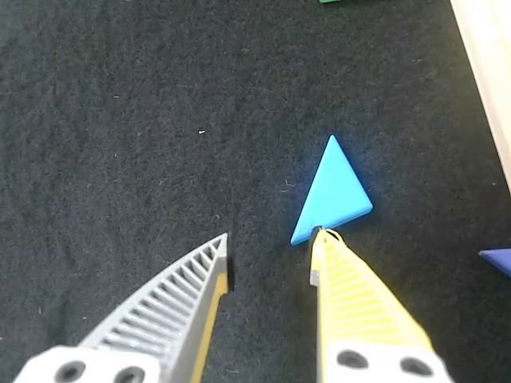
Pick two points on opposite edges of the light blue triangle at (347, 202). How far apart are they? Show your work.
True size ≈ 2.4 cm
Edge pixels: (310, 188), (369, 211)
Size in pixels = √((369 - 310)² + (211 - 188)²) = 63 px
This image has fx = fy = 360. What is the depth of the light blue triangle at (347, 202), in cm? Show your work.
Distance = focal length · true size / size in pixels = 360 · 2.4 / 63 = 13.7 cm
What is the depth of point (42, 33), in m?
0.21
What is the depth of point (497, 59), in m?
0.14
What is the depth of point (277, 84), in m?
0.17
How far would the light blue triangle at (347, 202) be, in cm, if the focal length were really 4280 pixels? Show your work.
Distance = focal length · true size / size in pixels = 4280 · 2.4 / 63 = 163.0 cm
